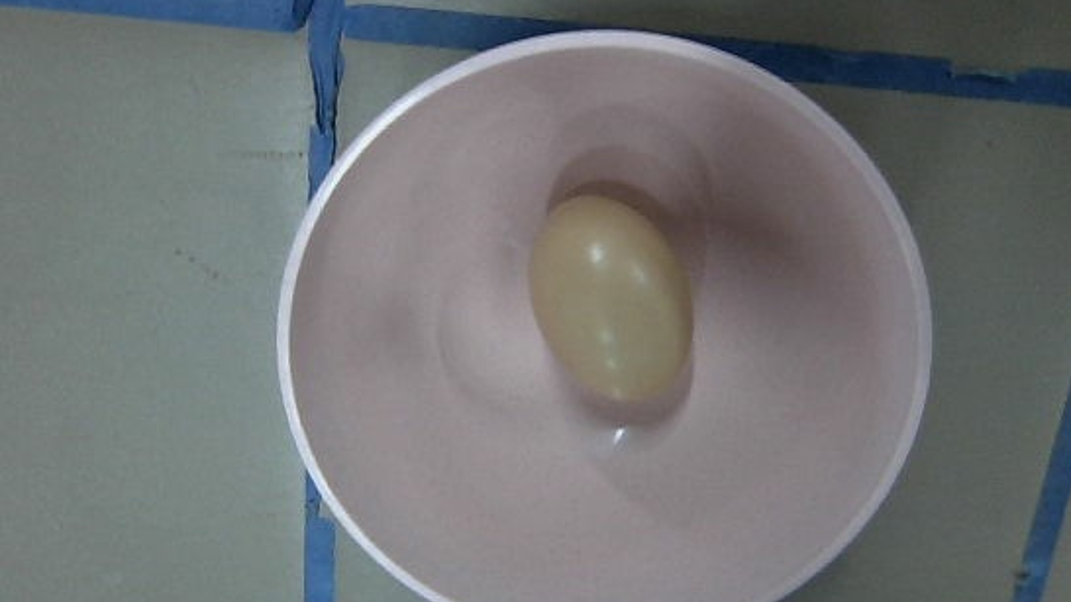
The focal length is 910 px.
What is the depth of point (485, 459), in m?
0.25
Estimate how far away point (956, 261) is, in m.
0.27
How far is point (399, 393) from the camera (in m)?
0.25
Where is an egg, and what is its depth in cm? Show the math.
Position in the image: (611, 289)
Endpoints: (563, 202), (658, 393)
Size in the image = √((658 - 563)² + (393 - 202)²) = 213 px
Actual size ≈ 5.8 cm
Distance from the camera = focal length × actual size / size in the image = 910 × 5.8 / 213 = 24.8 cm
